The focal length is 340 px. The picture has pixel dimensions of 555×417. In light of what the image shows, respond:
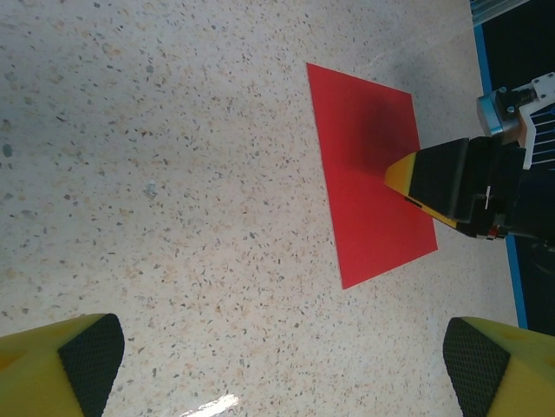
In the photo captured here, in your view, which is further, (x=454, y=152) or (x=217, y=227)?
(x=454, y=152)

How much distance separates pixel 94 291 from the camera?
160 mm

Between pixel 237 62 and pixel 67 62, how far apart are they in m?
0.110

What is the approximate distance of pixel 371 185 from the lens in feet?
1.095

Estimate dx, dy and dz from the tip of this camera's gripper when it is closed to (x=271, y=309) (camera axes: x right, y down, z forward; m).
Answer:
(-0.005, 0.035, 0.136)

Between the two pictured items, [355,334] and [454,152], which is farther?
[355,334]

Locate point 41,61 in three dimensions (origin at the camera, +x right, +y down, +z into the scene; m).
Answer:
(-0.111, -0.069, 0.157)

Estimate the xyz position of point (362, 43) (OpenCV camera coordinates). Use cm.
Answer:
(9.0, -17.6, 35.8)

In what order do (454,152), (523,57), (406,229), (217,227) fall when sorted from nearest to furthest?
(217,227), (454,152), (406,229), (523,57)

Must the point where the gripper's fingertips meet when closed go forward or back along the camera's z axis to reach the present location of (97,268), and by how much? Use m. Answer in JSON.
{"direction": "forward", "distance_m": 0.069}

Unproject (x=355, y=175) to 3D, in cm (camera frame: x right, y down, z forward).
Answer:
(7.3, -3.0, 31.6)

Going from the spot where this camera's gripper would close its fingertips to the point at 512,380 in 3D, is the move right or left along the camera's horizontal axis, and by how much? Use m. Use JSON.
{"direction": "right", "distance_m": 0.046}

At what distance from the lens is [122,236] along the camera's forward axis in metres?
0.171

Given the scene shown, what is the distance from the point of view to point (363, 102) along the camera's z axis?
344 millimetres

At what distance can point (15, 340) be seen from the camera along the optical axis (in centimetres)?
7.3

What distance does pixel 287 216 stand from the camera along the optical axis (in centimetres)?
25.1

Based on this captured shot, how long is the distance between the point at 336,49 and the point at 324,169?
0.411 ft

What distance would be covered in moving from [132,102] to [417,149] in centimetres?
34.1

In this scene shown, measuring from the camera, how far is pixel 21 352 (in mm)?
70

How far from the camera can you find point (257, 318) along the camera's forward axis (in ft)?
0.724

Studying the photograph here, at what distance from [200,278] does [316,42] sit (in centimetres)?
23.2

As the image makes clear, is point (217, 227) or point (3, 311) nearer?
point (3, 311)

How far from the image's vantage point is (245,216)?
0.225 metres

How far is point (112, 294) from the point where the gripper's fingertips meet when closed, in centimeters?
10.9

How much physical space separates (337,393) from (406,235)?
0.591ft

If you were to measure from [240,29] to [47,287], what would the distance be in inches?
8.10

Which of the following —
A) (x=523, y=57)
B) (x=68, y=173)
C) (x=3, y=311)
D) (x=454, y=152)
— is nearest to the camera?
(x=3, y=311)
